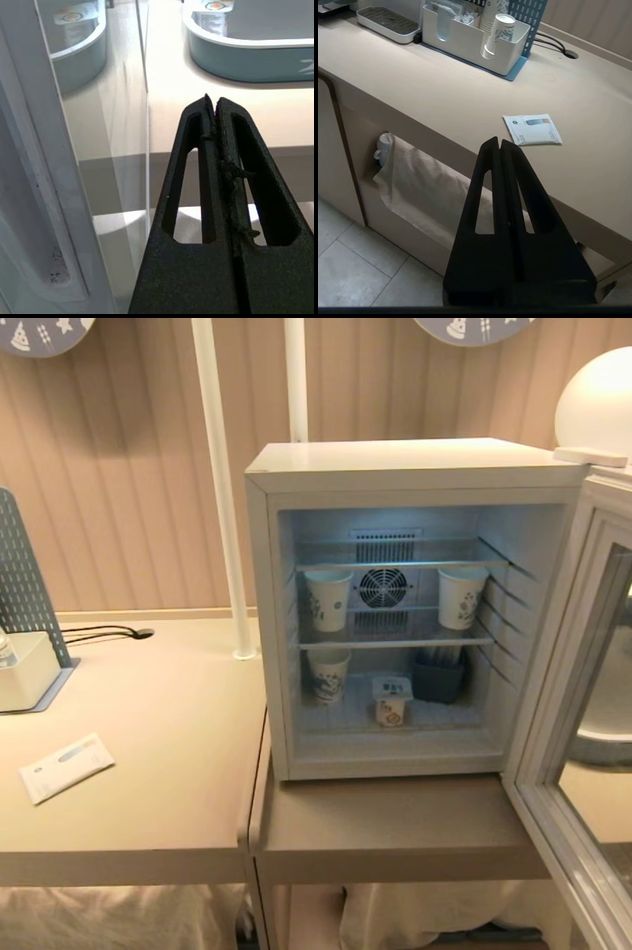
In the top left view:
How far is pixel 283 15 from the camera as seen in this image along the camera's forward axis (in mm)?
711

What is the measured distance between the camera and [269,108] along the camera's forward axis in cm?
52.5

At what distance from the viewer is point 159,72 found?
23.68 inches

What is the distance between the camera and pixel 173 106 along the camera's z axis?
540 millimetres

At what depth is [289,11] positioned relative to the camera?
2.365ft

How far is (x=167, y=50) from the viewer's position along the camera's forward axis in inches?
25.44
